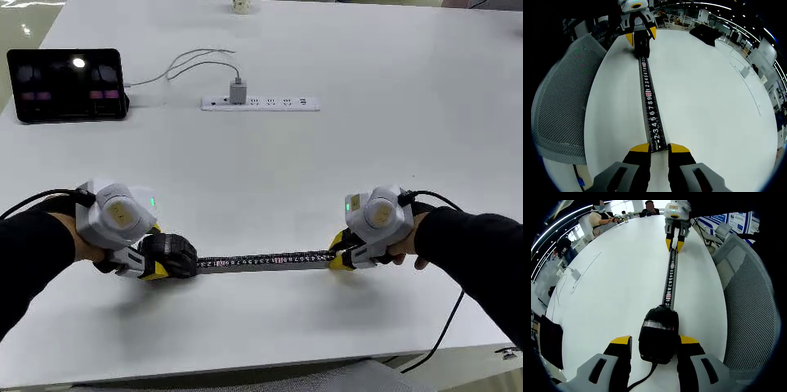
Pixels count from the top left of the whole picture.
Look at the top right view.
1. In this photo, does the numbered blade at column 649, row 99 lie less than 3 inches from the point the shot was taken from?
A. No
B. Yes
A.
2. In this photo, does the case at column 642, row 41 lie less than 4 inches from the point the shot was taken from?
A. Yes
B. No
B.
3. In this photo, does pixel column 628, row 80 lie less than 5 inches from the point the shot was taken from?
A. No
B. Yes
A.
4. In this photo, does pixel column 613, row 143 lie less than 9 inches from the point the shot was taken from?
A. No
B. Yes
B.
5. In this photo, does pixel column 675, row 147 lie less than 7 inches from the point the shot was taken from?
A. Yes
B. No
A.
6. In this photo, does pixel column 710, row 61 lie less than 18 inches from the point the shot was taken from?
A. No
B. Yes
B.
